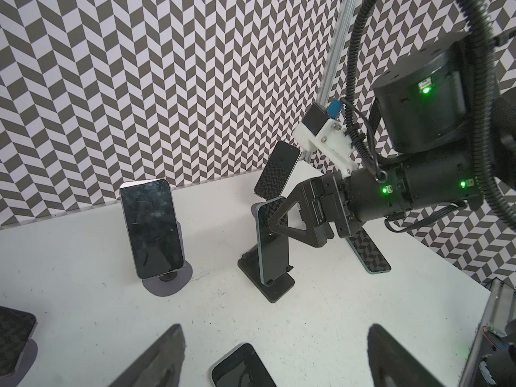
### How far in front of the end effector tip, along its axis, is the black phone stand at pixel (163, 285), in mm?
243mm

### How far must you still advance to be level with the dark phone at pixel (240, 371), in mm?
126mm

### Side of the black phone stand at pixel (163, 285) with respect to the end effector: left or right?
Left

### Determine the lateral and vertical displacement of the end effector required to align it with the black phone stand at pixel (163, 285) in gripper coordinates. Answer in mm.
Left: 197mm, down: 211mm

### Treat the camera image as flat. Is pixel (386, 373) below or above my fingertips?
Below

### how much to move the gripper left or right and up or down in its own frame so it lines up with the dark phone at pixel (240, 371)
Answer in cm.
Left: 4.3cm, down: 25.7cm

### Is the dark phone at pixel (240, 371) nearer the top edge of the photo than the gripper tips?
No

